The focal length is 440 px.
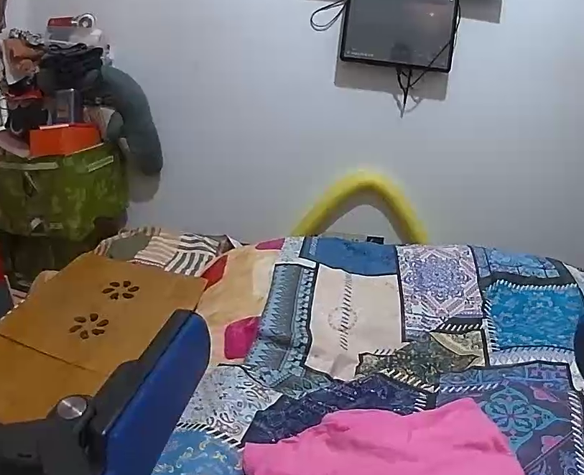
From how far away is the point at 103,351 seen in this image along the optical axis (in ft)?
2.26

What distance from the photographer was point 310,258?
935mm

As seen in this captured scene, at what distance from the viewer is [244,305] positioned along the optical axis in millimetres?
806

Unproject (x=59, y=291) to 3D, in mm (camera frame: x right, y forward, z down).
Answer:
(-492, 829, 121)

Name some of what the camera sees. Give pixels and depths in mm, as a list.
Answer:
- pink garment [388, 473]: 389 mm

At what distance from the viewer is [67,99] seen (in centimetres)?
140.2

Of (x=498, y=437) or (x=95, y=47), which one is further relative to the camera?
(x=95, y=47)

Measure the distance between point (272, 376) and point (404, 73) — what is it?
1267 millimetres

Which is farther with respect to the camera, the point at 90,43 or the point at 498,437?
the point at 90,43

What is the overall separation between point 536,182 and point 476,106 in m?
0.41

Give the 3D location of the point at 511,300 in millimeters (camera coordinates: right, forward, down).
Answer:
(426, 789, 134)

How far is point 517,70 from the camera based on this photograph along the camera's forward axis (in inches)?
56.24

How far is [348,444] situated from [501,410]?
19.9 cm

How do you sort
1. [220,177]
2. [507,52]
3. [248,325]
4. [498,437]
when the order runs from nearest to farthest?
[498,437]
[248,325]
[507,52]
[220,177]

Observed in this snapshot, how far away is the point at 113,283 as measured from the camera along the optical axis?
0.89m

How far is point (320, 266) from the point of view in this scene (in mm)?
911

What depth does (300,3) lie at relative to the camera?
4.864 feet

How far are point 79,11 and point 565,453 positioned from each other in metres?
2.15
